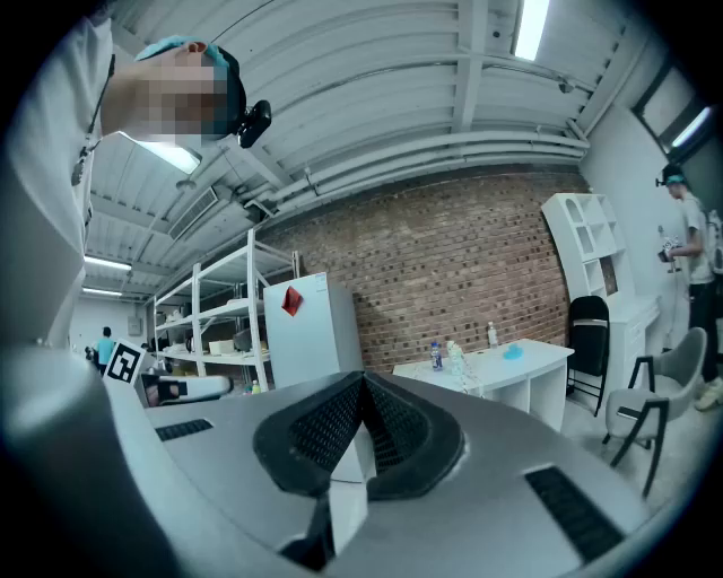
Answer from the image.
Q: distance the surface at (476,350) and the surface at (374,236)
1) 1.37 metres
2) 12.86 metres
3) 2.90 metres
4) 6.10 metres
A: 1
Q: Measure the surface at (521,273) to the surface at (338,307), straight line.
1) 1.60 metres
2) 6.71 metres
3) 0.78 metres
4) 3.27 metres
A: 1
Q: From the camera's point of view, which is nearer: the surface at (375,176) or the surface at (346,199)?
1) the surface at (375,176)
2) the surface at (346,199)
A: 1
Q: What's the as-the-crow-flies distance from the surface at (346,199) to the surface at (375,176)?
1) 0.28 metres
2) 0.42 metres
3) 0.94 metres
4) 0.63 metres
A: 2
